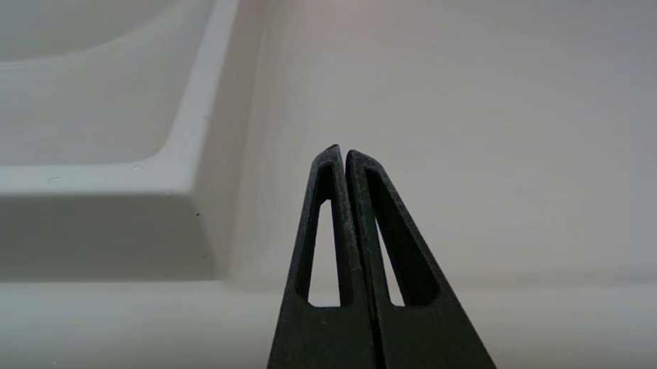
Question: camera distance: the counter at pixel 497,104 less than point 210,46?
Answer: no

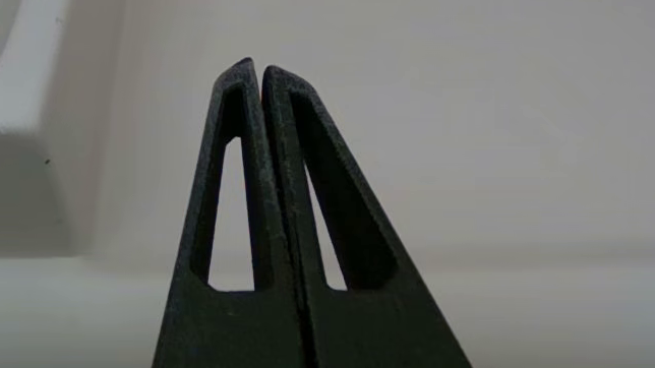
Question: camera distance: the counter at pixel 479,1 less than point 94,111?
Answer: no

